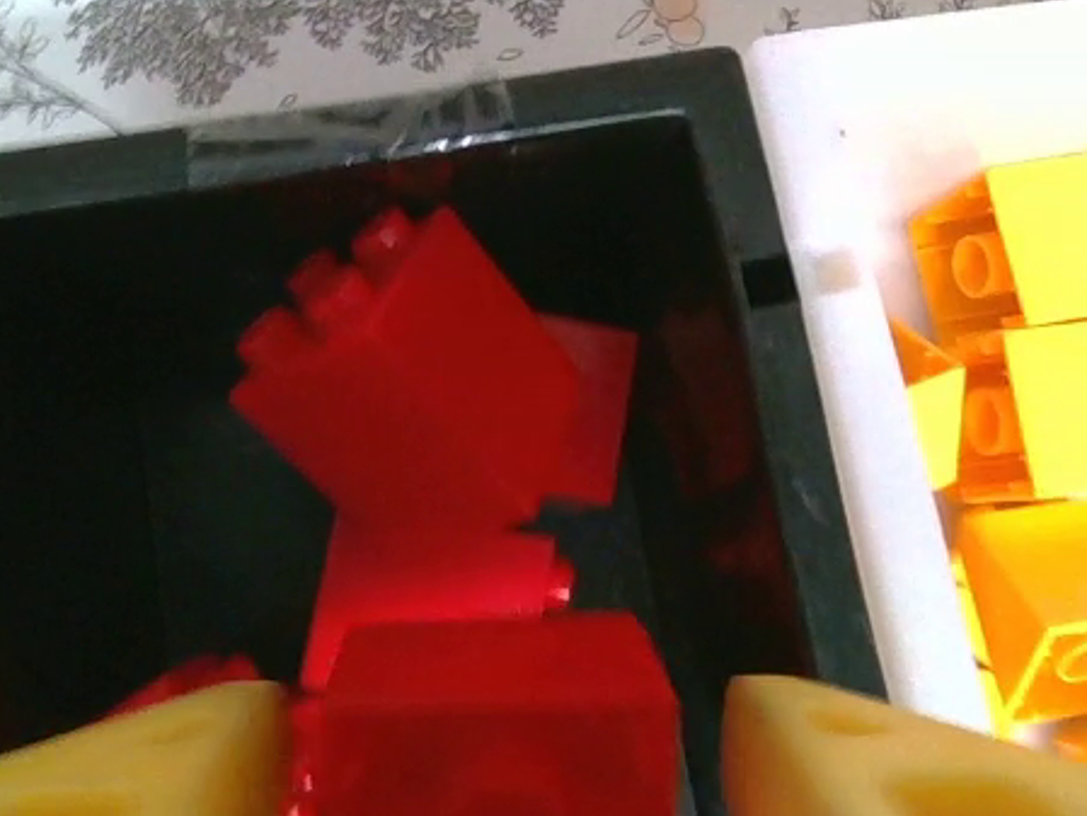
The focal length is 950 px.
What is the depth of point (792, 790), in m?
0.075
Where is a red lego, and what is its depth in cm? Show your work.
Location: (415, 388)
Edges: (301, 267), (539, 505)
Span in pixels = √((539 - 301)² + (505 - 267)²) = 337 px
Actual span ≈ 4.9 cm
Distance from the camera = focal length · actual span / span in pixels = 950 · 4.9 / 337 = 13.8 cm
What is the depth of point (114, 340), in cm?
17.3
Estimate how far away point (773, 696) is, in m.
0.084
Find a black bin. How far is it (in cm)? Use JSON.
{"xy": [102, 531], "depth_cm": 16.0}
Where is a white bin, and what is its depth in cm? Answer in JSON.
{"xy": [882, 115], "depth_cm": 14.1}
